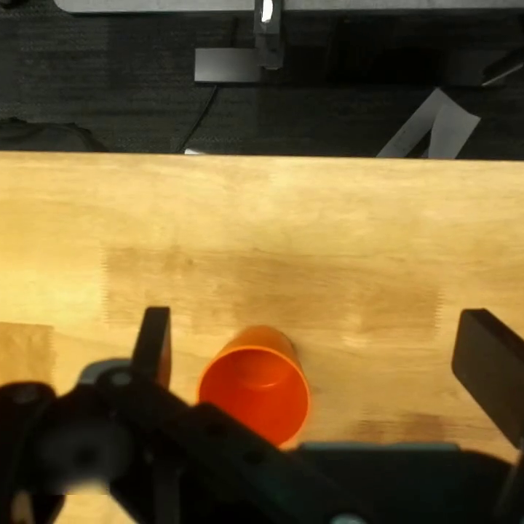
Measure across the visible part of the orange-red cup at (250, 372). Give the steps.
True size ~ 8.2 cm
Edge pixels: (217, 354), (309, 405)
Size in pixels = sqrt((309 - 217)**2 + (405 - 354)**2) = 105 px
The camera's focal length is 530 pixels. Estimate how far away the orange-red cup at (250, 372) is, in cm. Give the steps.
Depth = focal length * true size / size in pixels = 530 * 8.2 / 105 = 41.4 cm
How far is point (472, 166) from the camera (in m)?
0.391
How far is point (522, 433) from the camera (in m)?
0.126
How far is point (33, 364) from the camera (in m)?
0.477
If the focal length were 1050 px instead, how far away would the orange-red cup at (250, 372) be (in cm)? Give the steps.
Depth = focal length * true size / size in pixels = 1050 * 8.2 / 105 = 82.0 cm
